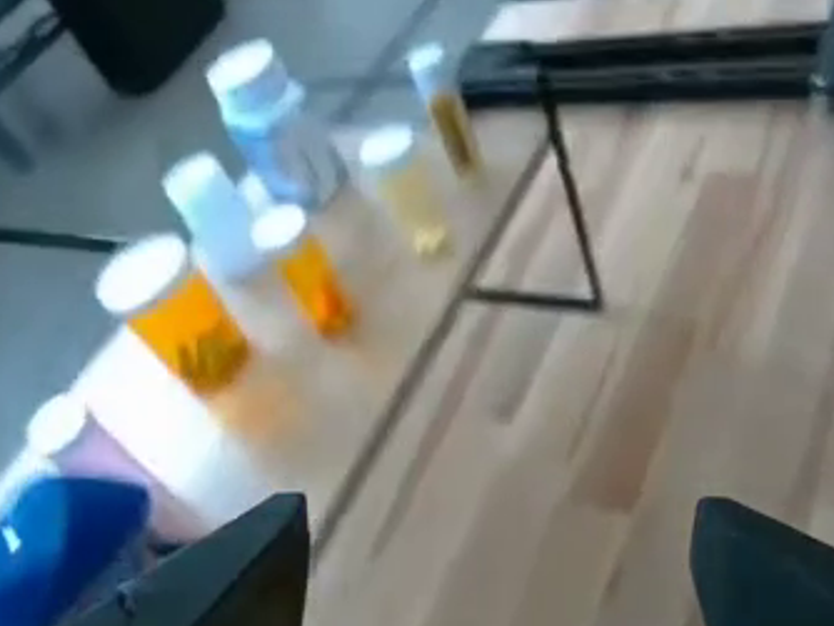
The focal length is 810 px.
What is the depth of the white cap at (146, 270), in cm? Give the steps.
Physical size ≈ 4.7 cm
Edges: (99, 302), (187, 244)
Size in pixels = √((187 − 99)² + (302 − 244)²) = 105 px
Depth = focal length × physical size / size in pixels = 810 × 4.7 / 105 = 36.3 cm
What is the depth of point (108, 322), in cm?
235.4
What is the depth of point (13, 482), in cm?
40.8
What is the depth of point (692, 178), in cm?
60.0
